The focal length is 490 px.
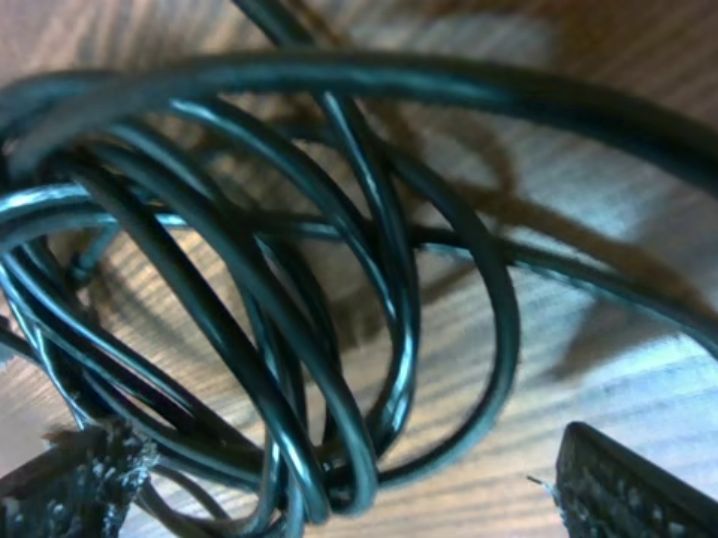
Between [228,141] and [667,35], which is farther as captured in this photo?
[228,141]

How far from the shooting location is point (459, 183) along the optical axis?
0.276 feet

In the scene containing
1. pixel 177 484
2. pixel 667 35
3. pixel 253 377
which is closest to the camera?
pixel 667 35

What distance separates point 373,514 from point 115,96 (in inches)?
6.41

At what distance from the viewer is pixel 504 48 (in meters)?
0.069

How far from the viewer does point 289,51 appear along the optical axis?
0.064 metres

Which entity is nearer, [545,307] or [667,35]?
[667,35]

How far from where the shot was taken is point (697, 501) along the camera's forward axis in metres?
0.064

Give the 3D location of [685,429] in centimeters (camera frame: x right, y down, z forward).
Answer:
(6.9, 3.4, 10.3)

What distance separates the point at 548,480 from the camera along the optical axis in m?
0.130

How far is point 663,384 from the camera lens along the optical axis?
97mm

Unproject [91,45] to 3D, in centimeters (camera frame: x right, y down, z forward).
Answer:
(-5.1, -4.3, 9.1)

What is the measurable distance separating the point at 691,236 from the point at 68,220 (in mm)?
114

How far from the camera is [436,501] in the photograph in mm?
158

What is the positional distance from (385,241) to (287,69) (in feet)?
0.103

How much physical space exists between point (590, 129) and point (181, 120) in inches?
2.82

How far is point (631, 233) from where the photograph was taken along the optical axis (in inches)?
3.14

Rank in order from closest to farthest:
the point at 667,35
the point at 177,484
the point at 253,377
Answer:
the point at 667,35, the point at 253,377, the point at 177,484

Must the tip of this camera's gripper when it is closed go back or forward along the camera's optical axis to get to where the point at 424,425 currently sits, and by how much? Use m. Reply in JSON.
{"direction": "forward", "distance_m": 0.038}

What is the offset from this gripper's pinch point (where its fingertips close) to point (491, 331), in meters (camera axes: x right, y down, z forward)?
(0.029, -0.021, 0.009)

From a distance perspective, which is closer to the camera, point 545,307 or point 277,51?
point 277,51

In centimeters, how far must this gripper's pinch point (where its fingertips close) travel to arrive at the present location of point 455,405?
3.8

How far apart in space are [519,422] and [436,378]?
0.023 metres

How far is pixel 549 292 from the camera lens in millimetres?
92

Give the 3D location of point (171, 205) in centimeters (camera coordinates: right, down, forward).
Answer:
(-3.1, -1.1, 8.0)

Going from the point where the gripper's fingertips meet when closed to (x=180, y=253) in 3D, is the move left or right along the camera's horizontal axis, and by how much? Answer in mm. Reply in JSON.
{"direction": "left", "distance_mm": 30}

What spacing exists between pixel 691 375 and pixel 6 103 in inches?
5.56
